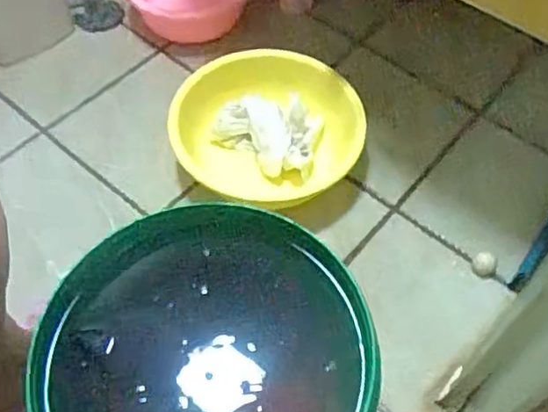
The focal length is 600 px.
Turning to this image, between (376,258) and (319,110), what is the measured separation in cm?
30.7

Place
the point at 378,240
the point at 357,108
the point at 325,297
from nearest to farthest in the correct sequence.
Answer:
the point at 325,297 < the point at 378,240 < the point at 357,108

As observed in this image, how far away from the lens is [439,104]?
117.2 cm

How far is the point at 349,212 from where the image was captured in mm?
1022

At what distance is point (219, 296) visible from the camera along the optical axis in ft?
1.902

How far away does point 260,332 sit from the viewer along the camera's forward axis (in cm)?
57.4

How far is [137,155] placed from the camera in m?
1.110

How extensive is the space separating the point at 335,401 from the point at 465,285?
19.90 inches

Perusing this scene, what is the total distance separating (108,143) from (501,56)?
2.426ft

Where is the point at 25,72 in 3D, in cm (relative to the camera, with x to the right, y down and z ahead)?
(-50.0, -26.9, 121.9)

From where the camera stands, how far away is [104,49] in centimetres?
132.8

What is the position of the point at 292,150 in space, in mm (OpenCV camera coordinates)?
(33, -97, 1045)

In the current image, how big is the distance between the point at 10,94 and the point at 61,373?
83.5cm

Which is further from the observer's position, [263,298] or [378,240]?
[378,240]

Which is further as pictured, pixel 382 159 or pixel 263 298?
pixel 382 159

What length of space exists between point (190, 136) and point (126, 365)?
79.2cm

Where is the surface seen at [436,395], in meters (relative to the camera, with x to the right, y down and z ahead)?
(0.233, 0.271, 0.849)

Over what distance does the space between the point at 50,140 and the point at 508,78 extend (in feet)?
2.834

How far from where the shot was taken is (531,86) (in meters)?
1.087

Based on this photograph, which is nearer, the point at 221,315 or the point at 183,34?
the point at 221,315

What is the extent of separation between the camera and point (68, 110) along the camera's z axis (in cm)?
118.3

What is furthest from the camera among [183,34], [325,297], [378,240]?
[183,34]

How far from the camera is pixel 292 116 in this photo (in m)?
1.025
